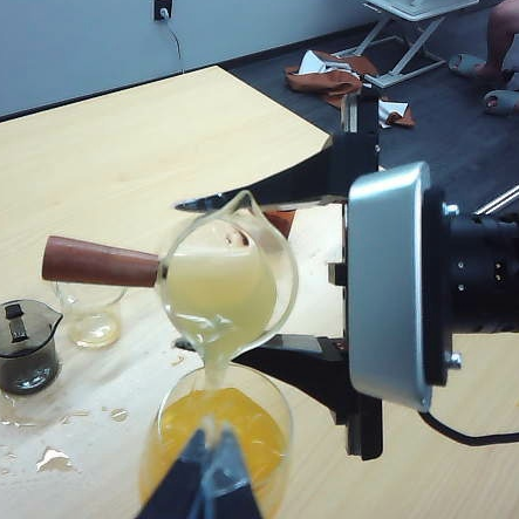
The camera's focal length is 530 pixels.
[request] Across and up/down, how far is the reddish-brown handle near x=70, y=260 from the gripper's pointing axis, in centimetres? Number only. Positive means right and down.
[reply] (-6.9, 3.3)
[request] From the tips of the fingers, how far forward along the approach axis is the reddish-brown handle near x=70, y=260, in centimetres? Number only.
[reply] 11.9
